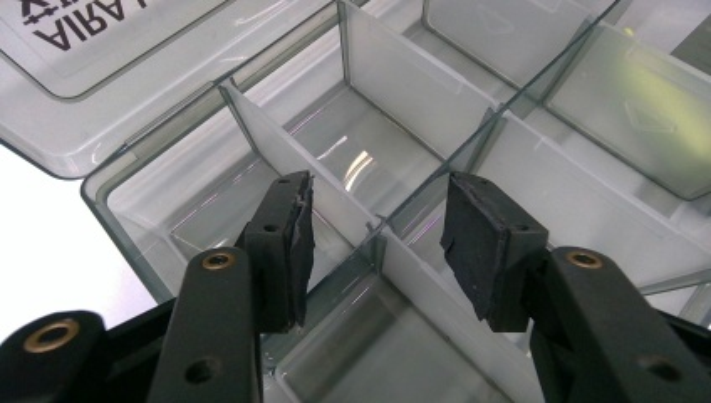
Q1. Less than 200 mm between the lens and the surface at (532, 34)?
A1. Yes.

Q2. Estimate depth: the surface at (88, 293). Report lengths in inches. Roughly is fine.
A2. 5 in or so.

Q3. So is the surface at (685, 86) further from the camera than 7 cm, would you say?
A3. Yes.

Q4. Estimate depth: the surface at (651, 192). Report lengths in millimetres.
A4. It's 134 mm away.

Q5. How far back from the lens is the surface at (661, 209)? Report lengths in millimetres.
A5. About 131 mm from the camera.

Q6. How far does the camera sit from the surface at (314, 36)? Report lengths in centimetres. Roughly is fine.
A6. About 12 cm.

